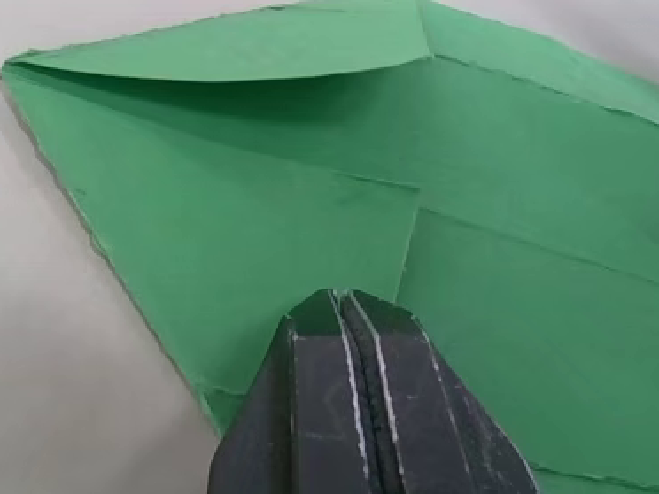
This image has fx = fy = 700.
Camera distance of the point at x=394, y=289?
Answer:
I'd estimate 11.3 cm.
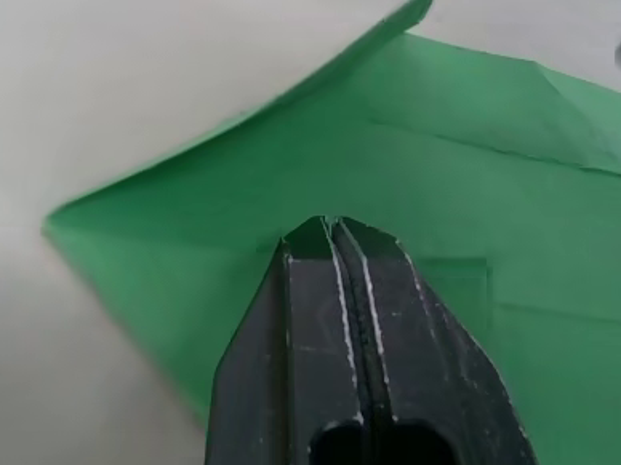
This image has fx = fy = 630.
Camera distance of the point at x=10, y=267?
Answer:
I'd estimate 9.7 cm.
